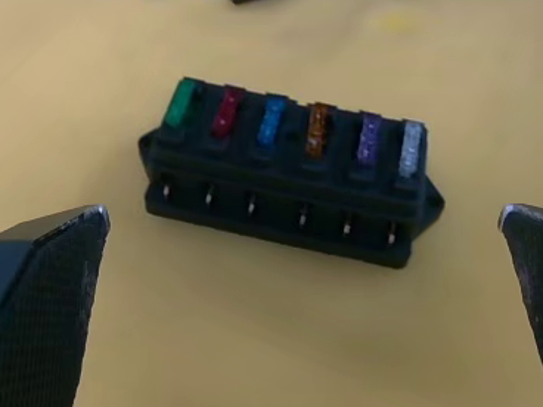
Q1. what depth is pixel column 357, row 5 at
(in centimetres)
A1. From the lens, pixel column 357, row 5 is about 26.7 centimetres away.

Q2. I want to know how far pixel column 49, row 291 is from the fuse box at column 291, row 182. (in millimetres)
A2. The vector from pixel column 49, row 291 to the fuse box at column 291, row 182 has a length of 111 millimetres.

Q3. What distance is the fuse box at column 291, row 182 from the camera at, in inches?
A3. The camera is separated from the fuse box at column 291, row 182 by 7.0 inches.

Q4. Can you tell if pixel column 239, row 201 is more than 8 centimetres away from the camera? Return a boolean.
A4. true

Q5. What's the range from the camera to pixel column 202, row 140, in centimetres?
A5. Pixel column 202, row 140 has a depth from the camera of 18.5 centimetres.

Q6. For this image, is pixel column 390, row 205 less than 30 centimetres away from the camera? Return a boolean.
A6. true

